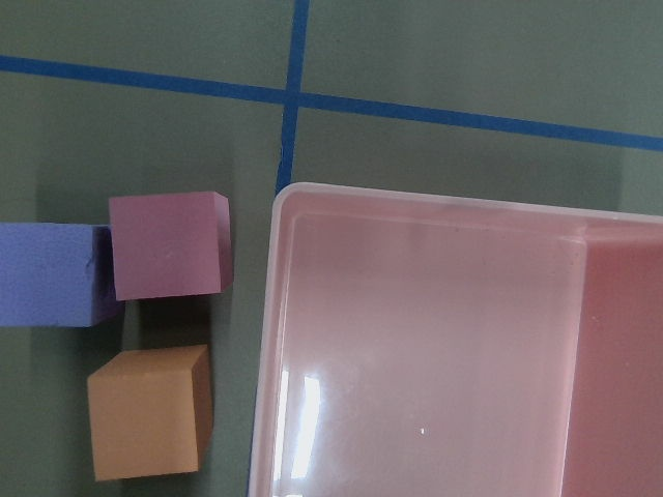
Q1. How far is pixel 95,128 located from the pink tray at pixel 445,353 (centimeters)? Tell me briefly.
A1. Just about 29.4 cm.

Q2. What distance separates pixel 95,128 from the camera (centimeters)? Tell me briefly.
A2. About 32.6 cm.

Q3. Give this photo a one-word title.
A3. Workspace

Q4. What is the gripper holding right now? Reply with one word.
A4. Nothing

Q5. what is distance of the pink tray at pixel 445,353 to the camera
In centimeters, please. Tell me briefly.
A5. It's roughly 35.2 cm from the lens.

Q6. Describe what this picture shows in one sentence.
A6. Three coloured blocks, one purple, one pink and one orange, sit beside a pink plastic tray on a grey-green surface marked with blue lines.

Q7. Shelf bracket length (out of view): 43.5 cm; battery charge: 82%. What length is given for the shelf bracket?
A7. The shelf bracket's length is given as 43.5 cm.

Q8. Find the depth of pixel 428,340. In centimeters, please. Tell me briefly.
A8. The depth is 35.1 cm.

